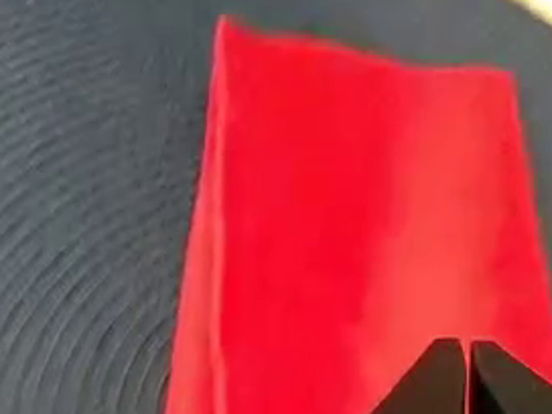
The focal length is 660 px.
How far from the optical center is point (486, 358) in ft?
0.299

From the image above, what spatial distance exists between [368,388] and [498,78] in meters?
0.133

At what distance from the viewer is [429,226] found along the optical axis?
220 millimetres

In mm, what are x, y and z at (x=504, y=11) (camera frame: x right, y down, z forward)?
(96, -83, 271)

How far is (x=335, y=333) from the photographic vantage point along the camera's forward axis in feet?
0.660

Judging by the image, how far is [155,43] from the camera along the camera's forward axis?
24.6 centimetres

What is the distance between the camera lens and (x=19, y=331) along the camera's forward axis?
0.657 ft

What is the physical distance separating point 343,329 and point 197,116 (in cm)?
8.9

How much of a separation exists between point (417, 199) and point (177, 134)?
8.3 cm

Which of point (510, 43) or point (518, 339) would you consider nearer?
point (518, 339)

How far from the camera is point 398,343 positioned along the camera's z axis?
0.202 m

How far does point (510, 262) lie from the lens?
0.217 meters

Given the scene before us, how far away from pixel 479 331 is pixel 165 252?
103 millimetres

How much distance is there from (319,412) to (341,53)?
0.131m

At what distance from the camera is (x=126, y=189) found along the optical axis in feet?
0.727

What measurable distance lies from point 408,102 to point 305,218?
0.205 ft

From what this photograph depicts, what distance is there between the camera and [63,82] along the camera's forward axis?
9.31 inches

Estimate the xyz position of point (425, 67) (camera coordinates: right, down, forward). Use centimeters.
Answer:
(5.7, -5.3, 25.0)

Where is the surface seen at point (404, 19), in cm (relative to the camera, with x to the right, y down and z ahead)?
(5.2, -7.5, 26.2)

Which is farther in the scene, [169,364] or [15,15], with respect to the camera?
[15,15]
